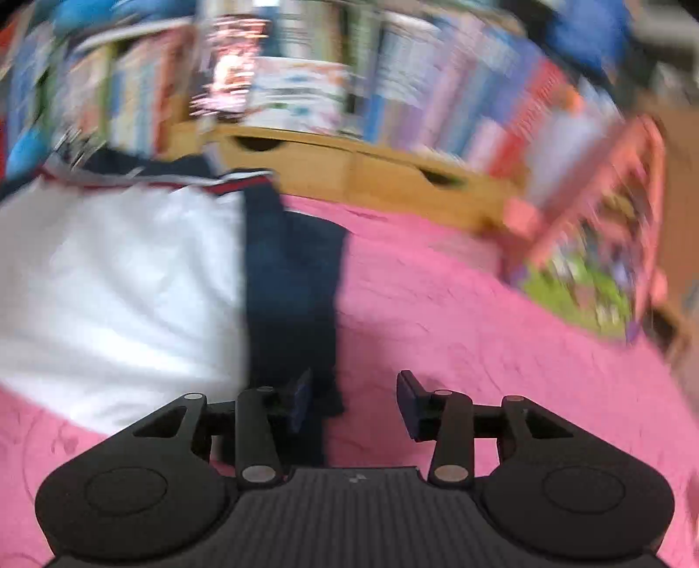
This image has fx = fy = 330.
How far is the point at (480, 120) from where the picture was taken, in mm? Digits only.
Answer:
373
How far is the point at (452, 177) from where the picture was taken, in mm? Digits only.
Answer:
377
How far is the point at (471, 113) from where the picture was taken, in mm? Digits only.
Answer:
366
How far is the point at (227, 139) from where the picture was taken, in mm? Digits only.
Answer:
337
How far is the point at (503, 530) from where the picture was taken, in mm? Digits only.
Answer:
41
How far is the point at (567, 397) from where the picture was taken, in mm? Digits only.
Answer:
192
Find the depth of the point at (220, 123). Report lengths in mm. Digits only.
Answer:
333
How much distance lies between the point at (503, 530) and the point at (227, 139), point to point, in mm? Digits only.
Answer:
417
